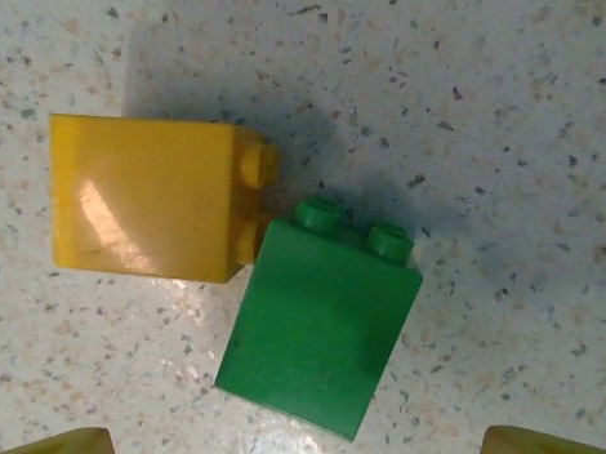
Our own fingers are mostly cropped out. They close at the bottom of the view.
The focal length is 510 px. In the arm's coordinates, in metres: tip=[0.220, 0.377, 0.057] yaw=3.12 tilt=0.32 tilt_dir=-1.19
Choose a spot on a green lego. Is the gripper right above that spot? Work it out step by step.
Green lego: pixel (333, 289)
Going straight down, the gripper lands at: (302, 419)
Gap right in the picture ≈ 0.006 m
Gap up in the picture ≈ 0.028 m
Picture right, in the arm's axes = (cos(yaw), sin(yaw)) = (cos(3.12), sin(3.12)) = (-1.000, 0.022)
Picture up, in the arm's axes = (-sin(yaw), cos(yaw)) = (-0.022, -1.000)
Move = gap right * picture right + gap up * picture up = 0.006 * (-1.000, 0.022) + 0.028 * (-0.022, -1.000) = (-0.007, -0.028) m
Goal = tip + move = (0.220, 0.377) + (-0.007, -0.028) = (0.213, 0.349) m
Length of the move = sqrt((-0.007)^2 + (-0.028)^2) = 0.029 m
Lined up (within 0.02 m)? 0.029 >= 0.02, so no
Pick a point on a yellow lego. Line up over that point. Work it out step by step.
Yellow lego: pixel (155, 196)
Going straight down, the gripper lands at: (302, 419)
Gap right in the picture ≈ -0.029 m
Gap up in the picture ≈ 0.046 m
Picture right, in the arm's axes = (cos(yaw), sin(yaw)) = (cos(3.12), sin(3.12)) = (-1.000, 0.022)
Picture up, in the arm's axes = (-sin(yaw), cos(yaw)) = (-0.022, -1.000)
Move = gap right * picture right + gap up * picture up = -0.029 * (-1.000, 0.022) + 0.046 * (-0.022, -1.000) = (0.028, -0.047) m
Goal = tip + move = (0.220, 0.377) + (0.028, -0.047) = (0.248, 0.330) m
Length of the move = sqrt(0.028^2 + (-0.047)^2) = 0.055 m
Already lined up (within 0.02 m)? 0.055 >= 0.02, so no
